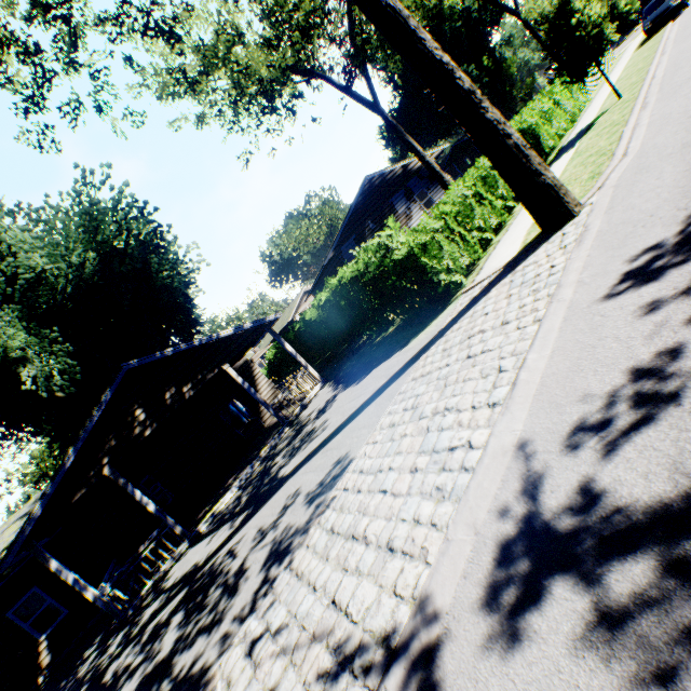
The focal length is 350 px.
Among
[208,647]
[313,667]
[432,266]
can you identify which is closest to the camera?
[313,667]

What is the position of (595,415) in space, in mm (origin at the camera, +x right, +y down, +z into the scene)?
(2374, 661, 3281)

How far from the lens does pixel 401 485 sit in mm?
4727

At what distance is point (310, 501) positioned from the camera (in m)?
6.83

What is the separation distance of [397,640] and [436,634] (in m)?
0.43

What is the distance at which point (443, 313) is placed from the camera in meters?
9.87

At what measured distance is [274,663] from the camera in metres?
3.93

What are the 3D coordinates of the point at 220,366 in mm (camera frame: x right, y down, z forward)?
(-4904, 828, 13586)

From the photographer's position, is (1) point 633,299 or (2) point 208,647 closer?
(1) point 633,299

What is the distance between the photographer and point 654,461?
2.57 metres

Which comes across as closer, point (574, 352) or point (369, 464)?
point (574, 352)

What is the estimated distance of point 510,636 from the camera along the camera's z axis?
94.7 inches

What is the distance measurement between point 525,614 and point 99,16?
52.4ft

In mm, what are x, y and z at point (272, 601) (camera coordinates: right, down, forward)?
(-1064, 3743, 5043)

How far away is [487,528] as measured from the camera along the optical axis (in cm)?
321

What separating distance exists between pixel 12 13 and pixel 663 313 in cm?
2329

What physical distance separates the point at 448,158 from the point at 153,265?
62.8 metres

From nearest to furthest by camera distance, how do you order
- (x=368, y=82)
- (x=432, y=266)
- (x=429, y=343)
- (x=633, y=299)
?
(x=633, y=299), (x=429, y=343), (x=432, y=266), (x=368, y=82)

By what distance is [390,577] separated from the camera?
3643 mm

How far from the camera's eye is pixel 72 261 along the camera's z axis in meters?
18.4

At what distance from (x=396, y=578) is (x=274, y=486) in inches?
255

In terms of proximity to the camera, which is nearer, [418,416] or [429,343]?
[418,416]

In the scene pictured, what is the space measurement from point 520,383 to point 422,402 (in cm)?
204
